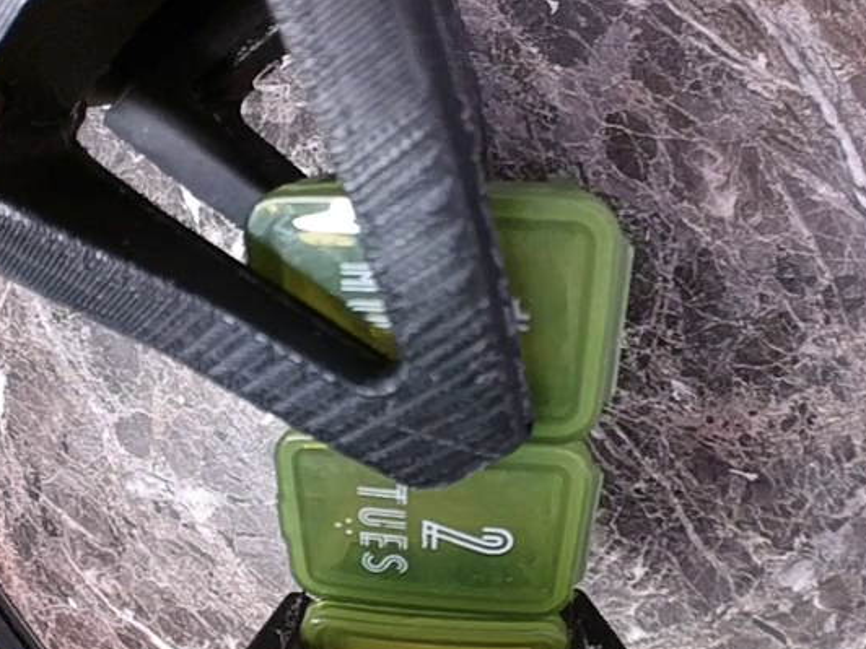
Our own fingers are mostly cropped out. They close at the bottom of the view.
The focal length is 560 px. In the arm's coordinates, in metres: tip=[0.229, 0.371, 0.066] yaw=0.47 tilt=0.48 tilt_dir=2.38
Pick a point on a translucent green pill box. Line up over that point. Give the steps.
Translucent green pill box: at (492, 542)
Where the gripper would land: (434, 618)
Gap right in the image ≈ 0.012 m
Gap up in the image ≈ 0.024 m
Image right, in the arm's axes = (cos(yaw), sin(yaw)) = (cos(0.47), sin(0.47)) = (0.892, 0.453)
Image up, in the arm's axes = (-sin(yaw), cos(yaw)) = (-0.453, 0.892)
Move = gap right × image right + gap up × image up = 0.012 × (0.892, 0.453) + 0.024 × (-0.453, 0.892) = (0.000, 0.027) m
New position = tip + move = (0.229, 0.371) + (0.000, 0.027) = (0.229, 0.398) m
Length of the move = √(0.000² + 0.027²) = 0.027 m
Lined up already (within 0.02 m)? 0.027 ≥ 0.02, so no
